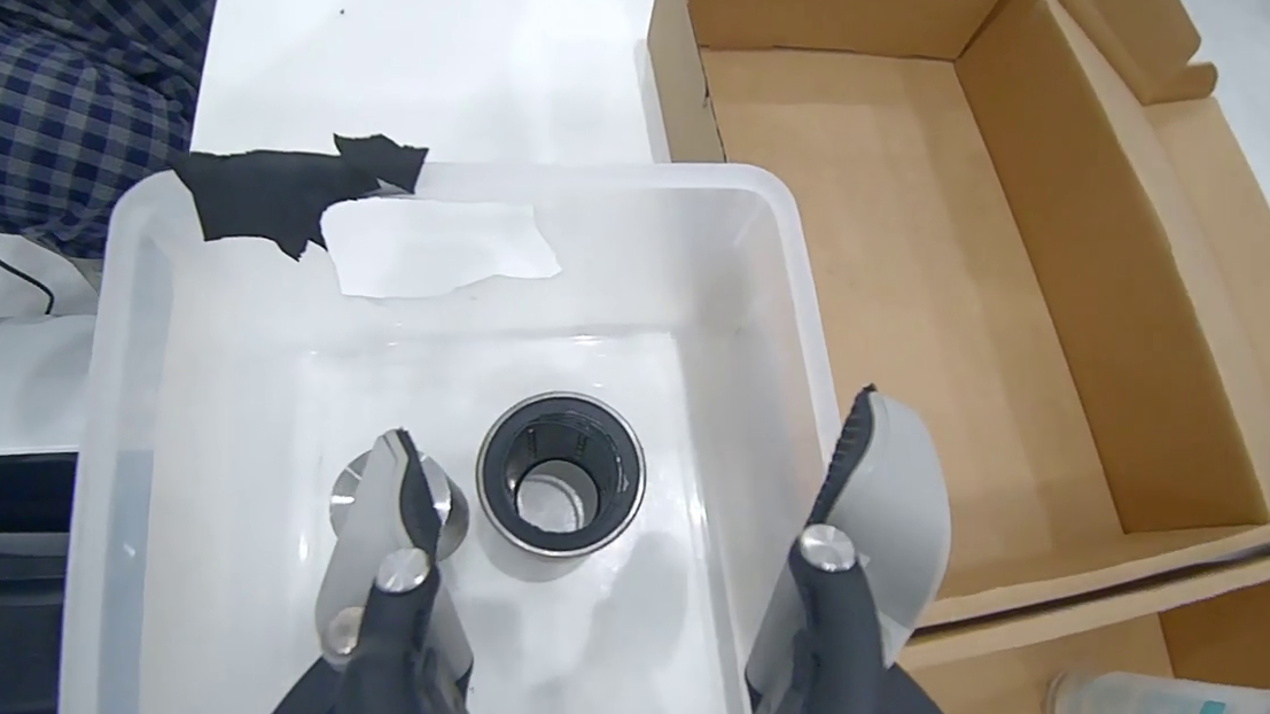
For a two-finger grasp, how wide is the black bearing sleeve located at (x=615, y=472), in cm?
5.1 cm
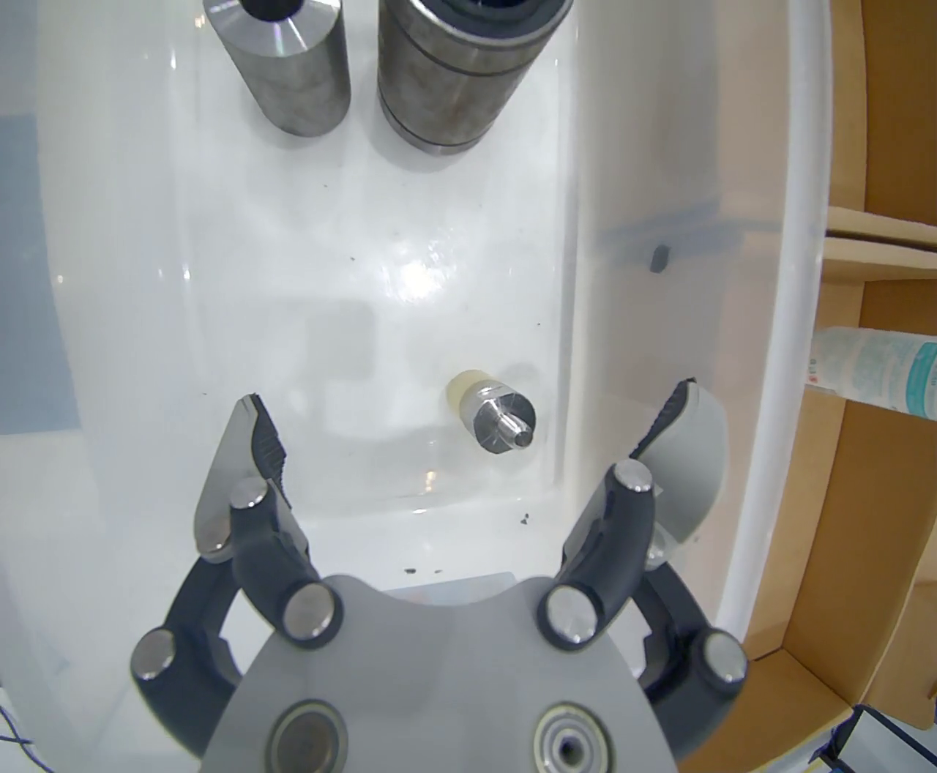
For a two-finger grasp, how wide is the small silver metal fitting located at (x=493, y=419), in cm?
2.3 cm
